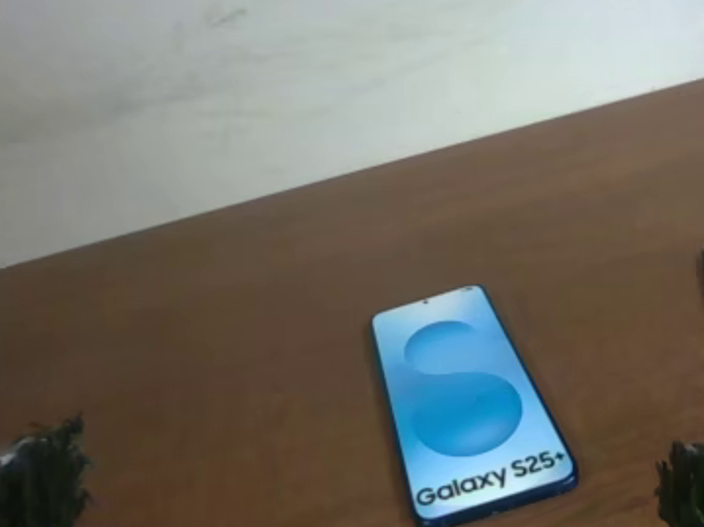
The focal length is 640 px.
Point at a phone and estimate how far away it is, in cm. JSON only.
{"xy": [485, 451], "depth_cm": 29.7}
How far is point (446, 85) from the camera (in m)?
0.602
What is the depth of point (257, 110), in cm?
59.3
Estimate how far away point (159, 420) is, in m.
0.382
